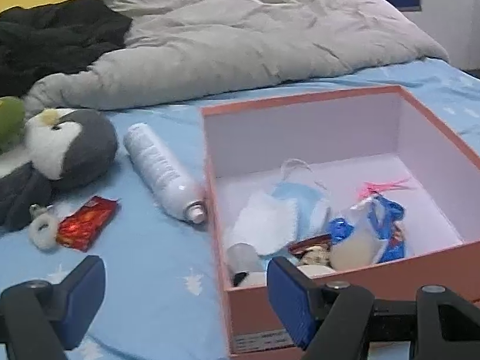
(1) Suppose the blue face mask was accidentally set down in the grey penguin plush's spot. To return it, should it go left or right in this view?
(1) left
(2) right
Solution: (2)
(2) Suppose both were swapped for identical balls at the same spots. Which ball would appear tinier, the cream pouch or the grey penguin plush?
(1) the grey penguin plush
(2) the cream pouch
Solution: (1)
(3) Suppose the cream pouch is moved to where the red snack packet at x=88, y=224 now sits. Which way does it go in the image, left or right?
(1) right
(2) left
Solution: (2)
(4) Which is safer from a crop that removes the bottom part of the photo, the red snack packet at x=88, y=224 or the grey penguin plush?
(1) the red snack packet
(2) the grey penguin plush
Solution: (2)
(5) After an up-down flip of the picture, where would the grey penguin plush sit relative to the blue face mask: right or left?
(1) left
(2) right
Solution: (1)
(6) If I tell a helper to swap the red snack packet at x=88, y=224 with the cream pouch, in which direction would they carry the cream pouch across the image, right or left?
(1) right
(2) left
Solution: (2)
